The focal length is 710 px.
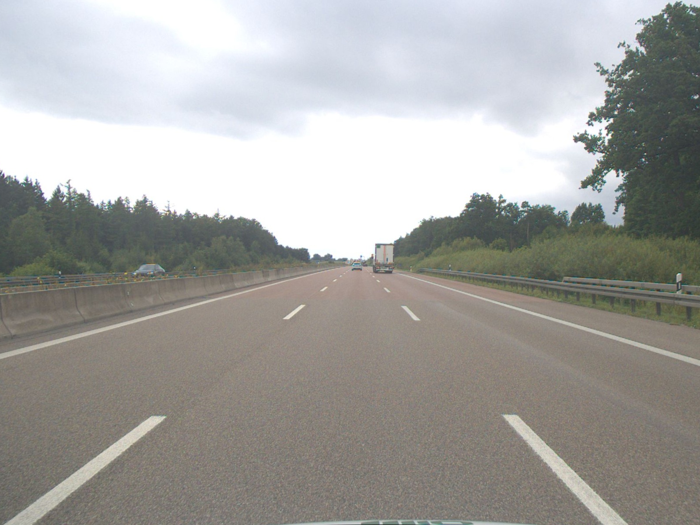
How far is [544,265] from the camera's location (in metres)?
46.1

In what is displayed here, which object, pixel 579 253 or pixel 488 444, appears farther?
pixel 579 253

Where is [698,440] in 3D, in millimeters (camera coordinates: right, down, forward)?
(3114, 1516, 6198)

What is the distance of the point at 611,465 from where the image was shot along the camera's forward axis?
212 inches

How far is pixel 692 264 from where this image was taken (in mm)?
37522

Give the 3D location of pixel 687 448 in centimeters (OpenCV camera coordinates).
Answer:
(287, 151, 590)

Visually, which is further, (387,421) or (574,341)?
(574,341)

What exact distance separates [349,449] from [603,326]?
12.8m

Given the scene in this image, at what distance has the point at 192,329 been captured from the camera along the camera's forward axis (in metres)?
16.0

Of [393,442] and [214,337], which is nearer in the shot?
[393,442]

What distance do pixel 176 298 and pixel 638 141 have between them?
38.1 metres

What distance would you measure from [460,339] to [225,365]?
213 inches

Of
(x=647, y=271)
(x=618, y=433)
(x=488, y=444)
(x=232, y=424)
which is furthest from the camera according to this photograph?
(x=647, y=271)

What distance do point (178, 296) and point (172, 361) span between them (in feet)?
50.1

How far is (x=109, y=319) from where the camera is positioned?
723 inches

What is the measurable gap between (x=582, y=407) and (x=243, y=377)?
441cm

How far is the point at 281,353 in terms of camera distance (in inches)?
472

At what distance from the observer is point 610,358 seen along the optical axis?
37.1ft

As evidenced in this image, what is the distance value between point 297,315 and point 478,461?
48.5ft

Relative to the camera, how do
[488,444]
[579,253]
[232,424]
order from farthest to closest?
[579,253]
[232,424]
[488,444]

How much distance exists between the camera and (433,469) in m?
5.25

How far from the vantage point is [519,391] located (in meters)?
8.51

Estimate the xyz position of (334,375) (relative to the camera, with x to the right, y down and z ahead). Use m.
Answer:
(-0.20, 1.47, 9.72)
